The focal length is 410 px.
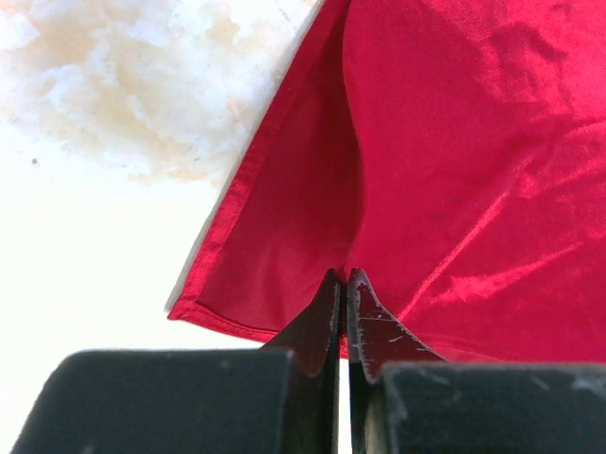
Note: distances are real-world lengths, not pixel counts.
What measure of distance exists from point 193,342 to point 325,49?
0.496 feet

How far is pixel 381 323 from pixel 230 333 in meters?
0.136

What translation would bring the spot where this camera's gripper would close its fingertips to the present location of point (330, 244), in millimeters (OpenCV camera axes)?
(-2, -11, 54)

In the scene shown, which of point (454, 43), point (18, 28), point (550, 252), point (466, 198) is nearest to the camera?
point (18, 28)

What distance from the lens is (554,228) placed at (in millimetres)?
218

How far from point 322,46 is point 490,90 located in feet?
0.270

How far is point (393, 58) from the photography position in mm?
170

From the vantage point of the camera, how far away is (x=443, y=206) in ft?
0.653

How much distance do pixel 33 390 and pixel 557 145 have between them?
28.0 centimetres

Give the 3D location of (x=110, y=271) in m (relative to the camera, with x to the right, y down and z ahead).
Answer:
(-0.081, 0.019, 0.181)

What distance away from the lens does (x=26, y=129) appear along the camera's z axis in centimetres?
15.0

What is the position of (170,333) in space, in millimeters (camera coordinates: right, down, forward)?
(-63, 51, 204)

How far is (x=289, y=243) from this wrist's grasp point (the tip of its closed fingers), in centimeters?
5.6

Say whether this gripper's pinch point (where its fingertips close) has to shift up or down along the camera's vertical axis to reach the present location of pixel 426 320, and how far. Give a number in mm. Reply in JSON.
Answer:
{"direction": "down", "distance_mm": 32}

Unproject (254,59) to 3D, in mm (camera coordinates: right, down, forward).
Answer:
(-18, -64, 159)

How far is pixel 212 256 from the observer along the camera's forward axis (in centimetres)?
19.1

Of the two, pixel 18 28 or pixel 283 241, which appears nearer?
pixel 18 28

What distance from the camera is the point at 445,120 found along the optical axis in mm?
185

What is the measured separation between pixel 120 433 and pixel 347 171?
0.545 ft

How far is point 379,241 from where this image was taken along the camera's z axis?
20.2 cm

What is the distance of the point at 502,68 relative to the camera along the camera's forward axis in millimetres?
179

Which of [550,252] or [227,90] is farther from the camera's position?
[550,252]

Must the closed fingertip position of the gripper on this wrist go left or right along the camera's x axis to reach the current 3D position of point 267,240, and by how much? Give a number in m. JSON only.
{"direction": "left", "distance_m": 0.032}

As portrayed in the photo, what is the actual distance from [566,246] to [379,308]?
18.2 cm

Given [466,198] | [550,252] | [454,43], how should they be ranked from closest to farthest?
1. [454,43]
2. [466,198]
3. [550,252]

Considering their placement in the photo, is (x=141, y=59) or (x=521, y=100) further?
(x=521, y=100)

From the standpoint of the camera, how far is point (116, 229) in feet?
0.571
